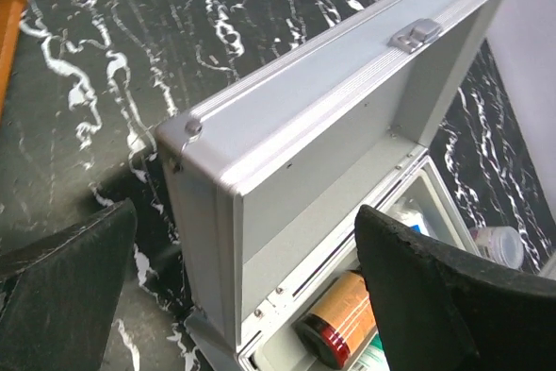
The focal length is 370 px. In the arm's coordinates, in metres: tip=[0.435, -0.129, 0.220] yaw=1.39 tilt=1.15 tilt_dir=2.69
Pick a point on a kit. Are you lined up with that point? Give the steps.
Kit: pixel (274, 163)
Spot straight below the gripper: (130, 229)
Error right in the picture: about -0.006 m (as if seen from straight overhead; perspective puts the point's pixel right of the landing spot)
Error up in the picture: about 0.013 m
Picture right, in the arm's axes = (cos(yaw), sin(yaw)) = (cos(1.39), sin(1.39)) = (0.180, 0.984)
Picture up, in the arm's axes = (-sin(yaw), cos(yaw)) = (-0.984, 0.180)
Move = error right * picture right + error up * picture up = -0.006 * (0.180, 0.984) + 0.013 * (-0.984, 0.180) = (-0.014, -0.004) m
New position = tip + move = (0.435, -0.129) + (-0.014, -0.004) = (0.421, -0.133) m
Distance to move = sqrt((-0.014)^2 + (-0.004)^2) = 0.015 m
Lined up (within 0.02 m)? 0.015 < 0.02, so yes
